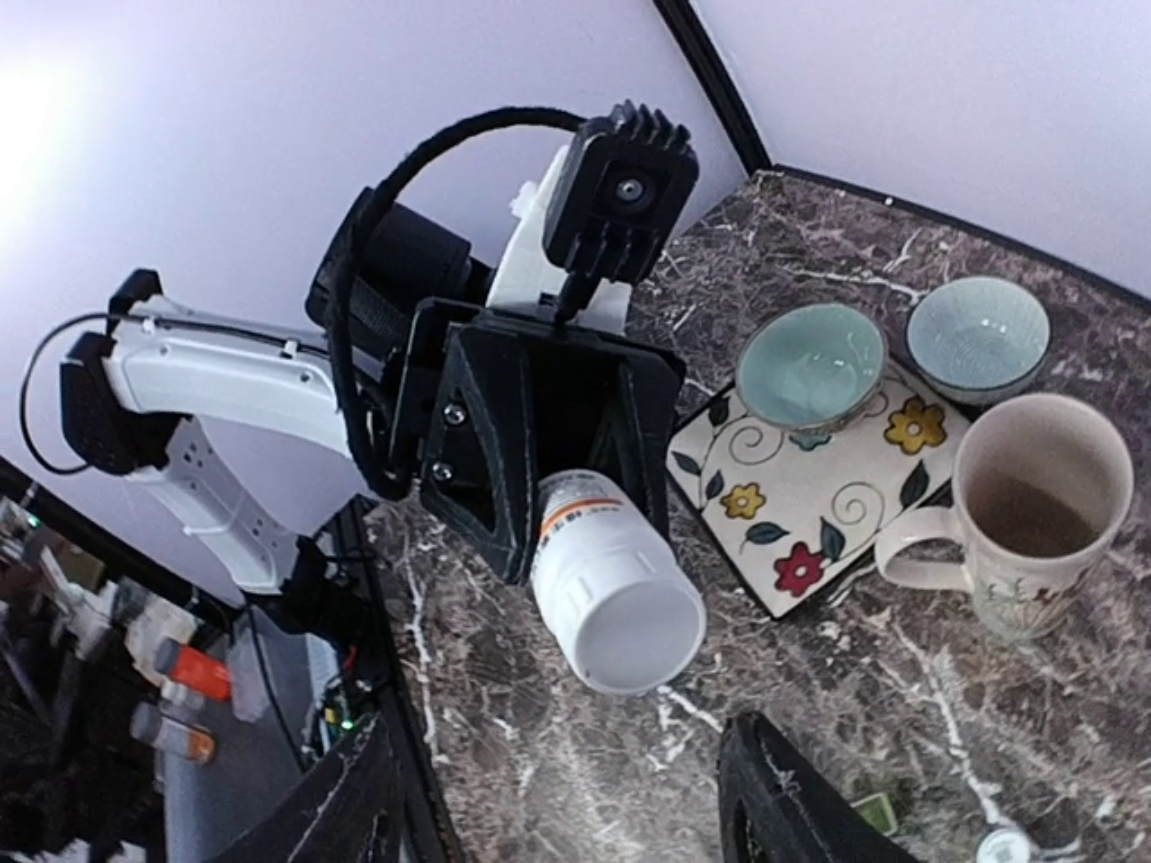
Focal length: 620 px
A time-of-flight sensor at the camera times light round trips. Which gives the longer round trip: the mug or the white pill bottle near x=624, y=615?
The mug
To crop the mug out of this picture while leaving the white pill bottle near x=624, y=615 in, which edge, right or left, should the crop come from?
Right
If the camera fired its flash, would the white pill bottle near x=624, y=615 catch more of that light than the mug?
Yes
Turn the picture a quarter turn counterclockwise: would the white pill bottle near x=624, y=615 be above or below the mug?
Below
